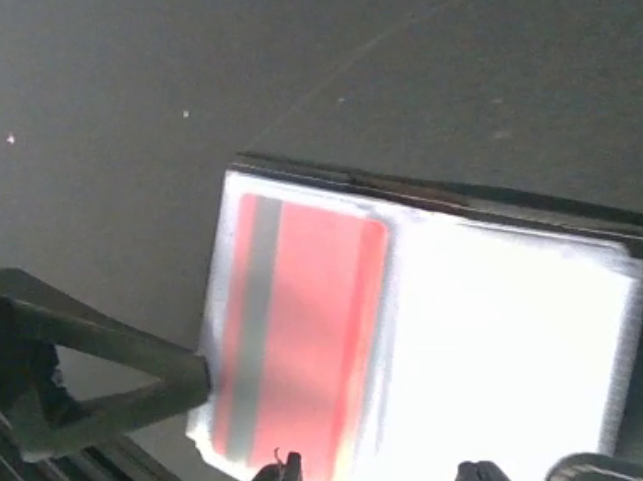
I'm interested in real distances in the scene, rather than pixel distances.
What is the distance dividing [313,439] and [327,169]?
7.9 cm

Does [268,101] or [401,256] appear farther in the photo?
[268,101]

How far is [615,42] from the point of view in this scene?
0.455 feet

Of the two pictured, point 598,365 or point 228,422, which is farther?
point 228,422

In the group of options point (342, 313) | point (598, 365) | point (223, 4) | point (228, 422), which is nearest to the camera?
point (598, 365)

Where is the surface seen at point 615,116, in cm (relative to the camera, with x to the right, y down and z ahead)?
(6.3, -2.7, 13.8)

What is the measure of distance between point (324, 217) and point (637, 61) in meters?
0.087

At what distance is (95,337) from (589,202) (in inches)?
5.88

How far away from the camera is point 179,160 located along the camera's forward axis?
0.820 ft

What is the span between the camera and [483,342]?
0.150 m

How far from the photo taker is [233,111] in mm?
228

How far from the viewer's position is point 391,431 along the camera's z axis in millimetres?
169

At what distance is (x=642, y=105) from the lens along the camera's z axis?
0.442ft

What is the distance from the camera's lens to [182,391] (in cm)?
21.1

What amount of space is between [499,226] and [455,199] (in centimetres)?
1.8

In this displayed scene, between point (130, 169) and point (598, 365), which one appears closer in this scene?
point (598, 365)

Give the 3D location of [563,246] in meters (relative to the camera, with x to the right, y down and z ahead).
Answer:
(0.052, 0.001, 0.138)

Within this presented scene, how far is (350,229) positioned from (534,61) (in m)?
0.062

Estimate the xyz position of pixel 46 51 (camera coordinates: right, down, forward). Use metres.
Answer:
(-0.132, -0.091, 0.327)

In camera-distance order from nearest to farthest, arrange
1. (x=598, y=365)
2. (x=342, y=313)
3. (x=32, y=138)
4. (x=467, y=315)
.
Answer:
(x=598, y=365) → (x=467, y=315) → (x=342, y=313) → (x=32, y=138)

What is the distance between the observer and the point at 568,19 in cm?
14.6

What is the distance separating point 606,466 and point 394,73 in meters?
0.114

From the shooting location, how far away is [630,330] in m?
0.127
